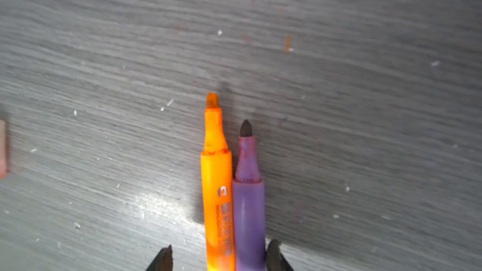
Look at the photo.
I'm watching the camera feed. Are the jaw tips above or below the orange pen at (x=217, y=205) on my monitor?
below
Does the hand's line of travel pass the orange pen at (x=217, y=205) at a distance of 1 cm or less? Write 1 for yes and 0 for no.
0
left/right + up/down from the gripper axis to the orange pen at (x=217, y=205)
left by 0.1 cm and up by 2.3 cm
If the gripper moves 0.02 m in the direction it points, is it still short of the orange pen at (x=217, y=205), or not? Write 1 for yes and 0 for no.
0
